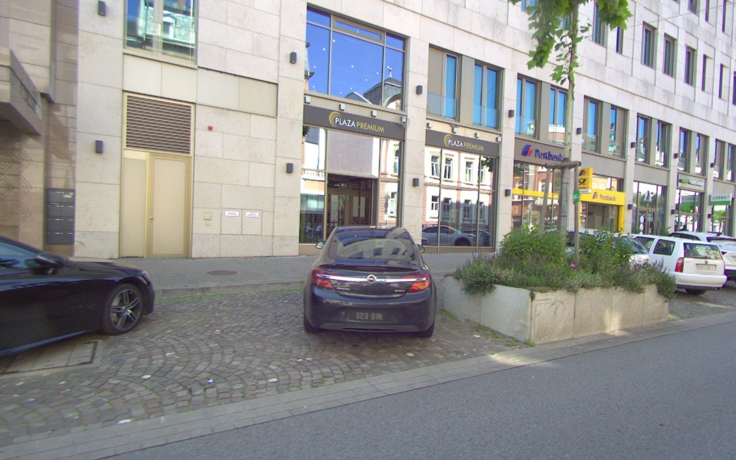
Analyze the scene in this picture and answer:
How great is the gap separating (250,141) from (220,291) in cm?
569

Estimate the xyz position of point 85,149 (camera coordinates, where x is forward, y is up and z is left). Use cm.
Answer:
(1048, 192, 701)

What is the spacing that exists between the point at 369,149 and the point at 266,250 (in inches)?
1227

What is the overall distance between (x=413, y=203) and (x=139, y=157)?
905 centimetres

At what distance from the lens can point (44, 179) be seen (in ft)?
34.5

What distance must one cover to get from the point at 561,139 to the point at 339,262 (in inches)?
197

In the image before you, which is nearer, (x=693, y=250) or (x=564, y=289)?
(x=564, y=289)

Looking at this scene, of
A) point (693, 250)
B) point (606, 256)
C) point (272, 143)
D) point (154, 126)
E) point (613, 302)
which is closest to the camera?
point (613, 302)

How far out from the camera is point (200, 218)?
11951mm

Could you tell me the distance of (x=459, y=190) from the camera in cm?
4830

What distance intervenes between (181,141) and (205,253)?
3073mm

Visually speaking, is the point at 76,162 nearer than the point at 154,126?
Yes

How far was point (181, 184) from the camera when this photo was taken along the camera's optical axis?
38.8 ft

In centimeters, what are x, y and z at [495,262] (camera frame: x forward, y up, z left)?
(676, -52, -209)

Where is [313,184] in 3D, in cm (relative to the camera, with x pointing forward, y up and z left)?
(3936, 415, 510)

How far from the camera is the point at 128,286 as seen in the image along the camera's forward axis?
18.9 feet

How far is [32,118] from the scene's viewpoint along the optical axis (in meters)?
10.3

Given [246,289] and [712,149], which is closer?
[246,289]

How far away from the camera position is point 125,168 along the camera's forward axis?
11113mm

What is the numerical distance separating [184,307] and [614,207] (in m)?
23.5

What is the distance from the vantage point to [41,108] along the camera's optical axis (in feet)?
33.7

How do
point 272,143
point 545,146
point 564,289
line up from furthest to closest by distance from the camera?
point 545,146
point 272,143
point 564,289

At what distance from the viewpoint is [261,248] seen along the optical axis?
12.8 metres
